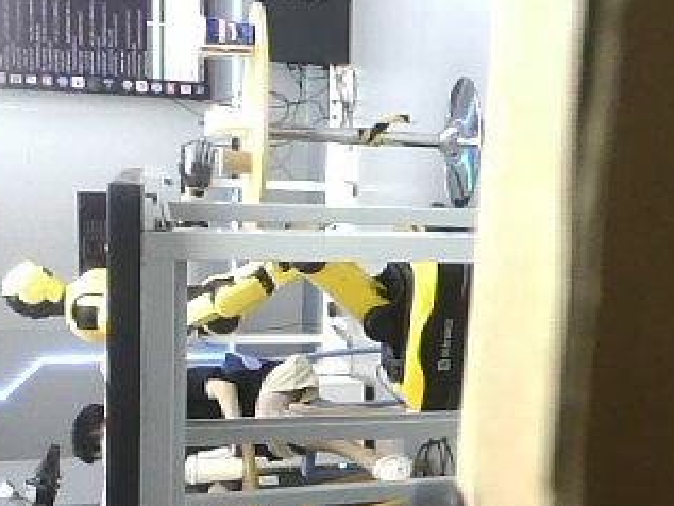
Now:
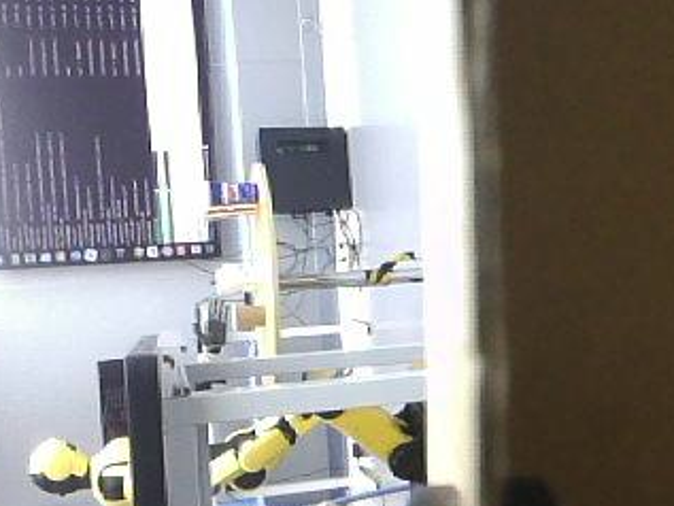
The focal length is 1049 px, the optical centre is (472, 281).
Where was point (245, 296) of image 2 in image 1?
[233, 141]
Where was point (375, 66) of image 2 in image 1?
out of view
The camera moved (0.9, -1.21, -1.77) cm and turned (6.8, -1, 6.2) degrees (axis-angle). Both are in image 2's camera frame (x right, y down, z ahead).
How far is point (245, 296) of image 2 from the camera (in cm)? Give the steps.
Match in image 1: (233, 141)
Lens distortion: small
Corrected for the turn = (233, 141) rotated by (-6.8, 1, -6.2) degrees = (247, 292)
Shift in y = 292 − 296 = -4 px, too small to triangulate
Depth by eye ≈ 407.8 cm
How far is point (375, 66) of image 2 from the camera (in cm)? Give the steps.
Match in image 1: out of view, so can't triangulate
Depth by eye ≈ 403.1 cm
